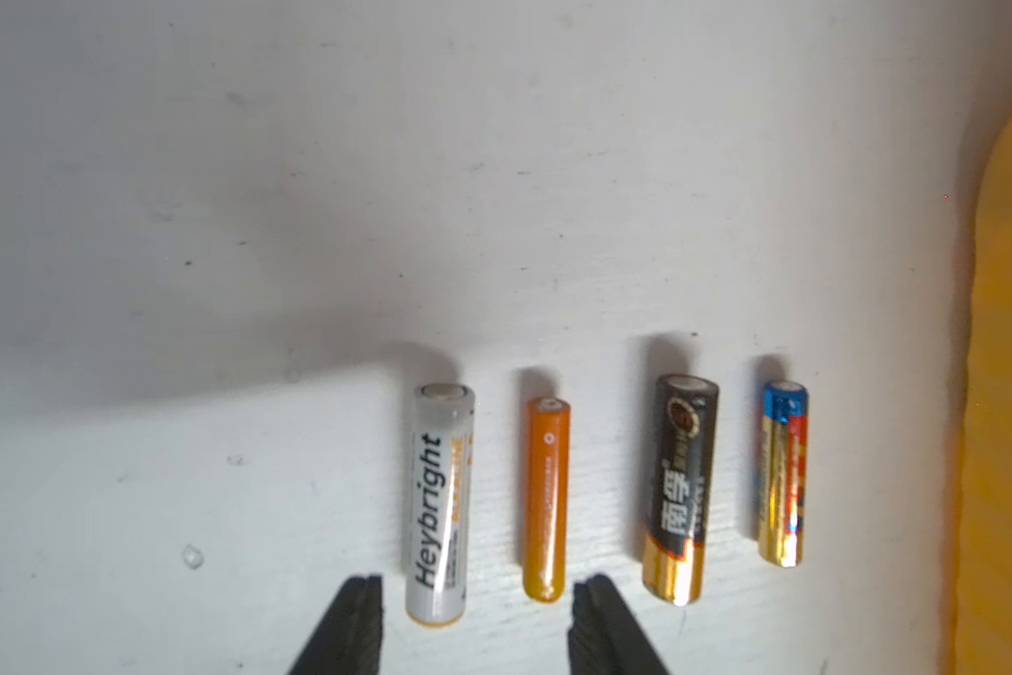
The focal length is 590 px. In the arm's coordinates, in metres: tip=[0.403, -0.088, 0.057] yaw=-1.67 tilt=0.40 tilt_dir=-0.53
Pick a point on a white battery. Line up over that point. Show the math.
White battery: pixel (439, 468)
Where the gripper would land: (457, 503)
Offset right in the image: about -0.003 m
Offset up in the image: about 0.008 m
Image right, in the arm's axes = (cos(yaw), sin(yaw)) = (cos(-1.67), sin(-1.67)) = (-0.099, -0.995)
Image up, in the arm's axes = (-sin(yaw), cos(yaw)) = (0.995, -0.099)
Move = offset right * image right + offset up * image up = -0.003 * (-0.099, -0.995) + 0.008 * (0.995, -0.099) = (0.008, 0.002) m
New position = tip + move = (0.403, -0.088) + (0.008, 0.002) = (0.411, -0.086) m
Distance to move = sqrt(0.008^2 + 0.002^2) = 0.008 m
Lined up already (within 0.02 m)? 0.008 < 0.02, so yes
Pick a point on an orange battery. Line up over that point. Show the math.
Orange battery: pixel (550, 411)
Where the gripper would land: (457, 503)
Offset right in the image: about 0.022 m
Offset up in the image: about 0.016 m
Image right, in the arm's axes = (cos(yaw), sin(yaw)) = (cos(-1.67), sin(-1.67)) = (-0.099, -0.995)
Image up, in the arm's axes = (-sin(yaw), cos(yaw)) = (0.995, -0.099)
Move = offset right * image right + offset up * image up = 0.022 * (-0.099, -0.995) + 0.016 * (0.995, -0.099) = (0.014, -0.023) m
New position = tip + move = (0.403, -0.088) + (0.014, -0.023) = (0.417, -0.111) m
Distance to move = sqrt(0.014^2 + (-0.023)^2) = 0.027 m
Lined up already (within 0.02 m)? 0.027 >= 0.02, so no
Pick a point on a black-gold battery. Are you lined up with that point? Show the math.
Black-gold battery: pixel (683, 425)
Where the gripper would land: (457, 503)
Offset right in the image: about 0.052 m
Offset up in the image: about 0.013 m
Image right, in the arm's axes = (cos(yaw), sin(yaw)) = (cos(-1.67), sin(-1.67)) = (-0.099, -0.995)
Image up, in the arm's axes = (-sin(yaw), cos(yaw)) = (0.995, -0.099)
Move = offset right * image right + offset up * image up = 0.052 * (-0.099, -0.995) + 0.013 * (0.995, -0.099) = (0.008, -0.053) m
New position = tip + move = (0.403, -0.088) + (0.008, -0.053) = (0.411, -0.141) m
Distance to move = sqrt(0.008^2 + (-0.053)^2) = 0.054 m
Lined up (within 0.02 m)? 0.054 >= 0.02, so no
